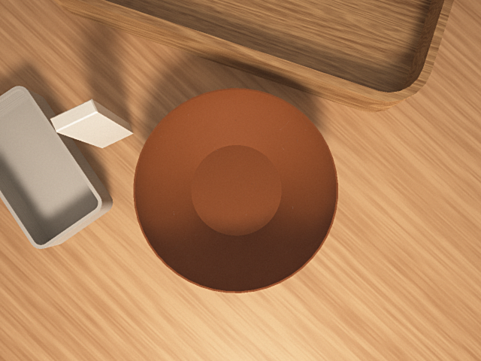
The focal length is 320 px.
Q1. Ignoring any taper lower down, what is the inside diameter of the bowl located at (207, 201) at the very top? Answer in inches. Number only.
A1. 6

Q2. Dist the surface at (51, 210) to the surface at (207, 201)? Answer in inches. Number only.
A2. 5

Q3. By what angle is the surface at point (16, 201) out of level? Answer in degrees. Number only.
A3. 90

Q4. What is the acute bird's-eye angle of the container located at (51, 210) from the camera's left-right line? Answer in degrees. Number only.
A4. 55

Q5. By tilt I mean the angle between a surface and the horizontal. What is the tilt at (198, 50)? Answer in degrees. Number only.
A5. 90

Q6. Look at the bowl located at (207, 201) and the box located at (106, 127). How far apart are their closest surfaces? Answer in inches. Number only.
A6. 1

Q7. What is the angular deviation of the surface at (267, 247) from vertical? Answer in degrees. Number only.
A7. 49

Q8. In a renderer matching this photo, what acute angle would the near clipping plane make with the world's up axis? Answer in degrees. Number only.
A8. 87

